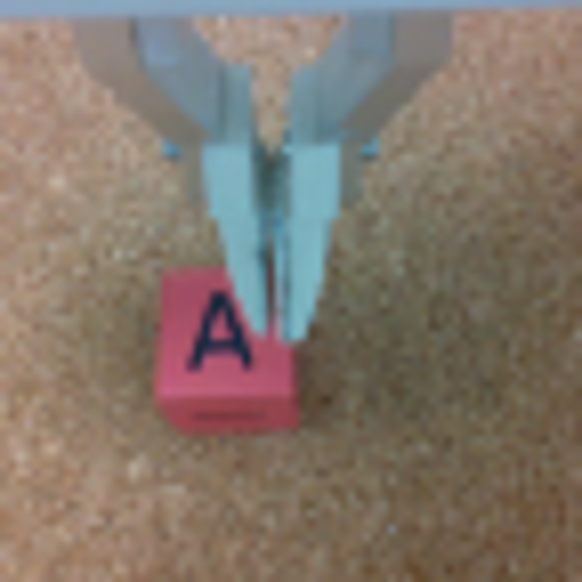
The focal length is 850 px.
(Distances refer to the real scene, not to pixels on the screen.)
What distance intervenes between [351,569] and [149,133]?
6.03 inches

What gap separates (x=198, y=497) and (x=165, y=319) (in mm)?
53

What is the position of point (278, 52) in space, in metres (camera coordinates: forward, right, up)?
(0.295, -0.004, 0.083)

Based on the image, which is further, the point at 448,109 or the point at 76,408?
the point at 448,109

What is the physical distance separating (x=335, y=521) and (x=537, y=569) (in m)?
0.05

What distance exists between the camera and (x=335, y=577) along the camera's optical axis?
8.93 inches

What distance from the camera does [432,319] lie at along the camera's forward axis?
253 millimetres

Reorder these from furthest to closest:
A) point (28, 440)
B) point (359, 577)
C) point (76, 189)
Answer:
point (76, 189) > point (28, 440) > point (359, 577)

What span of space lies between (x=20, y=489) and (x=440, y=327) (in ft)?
0.42

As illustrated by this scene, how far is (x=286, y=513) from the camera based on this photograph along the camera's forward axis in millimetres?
234

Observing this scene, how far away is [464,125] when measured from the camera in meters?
0.28

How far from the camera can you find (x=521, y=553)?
0.23 metres

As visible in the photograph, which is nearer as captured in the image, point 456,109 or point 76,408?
point 76,408

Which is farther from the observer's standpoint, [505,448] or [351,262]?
[351,262]

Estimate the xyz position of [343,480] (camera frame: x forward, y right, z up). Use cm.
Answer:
(23.6, 1.5, -5.3)

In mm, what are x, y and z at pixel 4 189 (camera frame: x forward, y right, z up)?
(279, -93, 33)

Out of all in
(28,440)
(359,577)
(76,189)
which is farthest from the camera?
(76,189)

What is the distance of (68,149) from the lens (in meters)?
0.28

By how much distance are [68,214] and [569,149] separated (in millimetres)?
161

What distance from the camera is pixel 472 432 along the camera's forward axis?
0.24 meters

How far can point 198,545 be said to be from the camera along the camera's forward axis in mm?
232

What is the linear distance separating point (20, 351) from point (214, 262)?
0.209 feet

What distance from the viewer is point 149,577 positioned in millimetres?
230
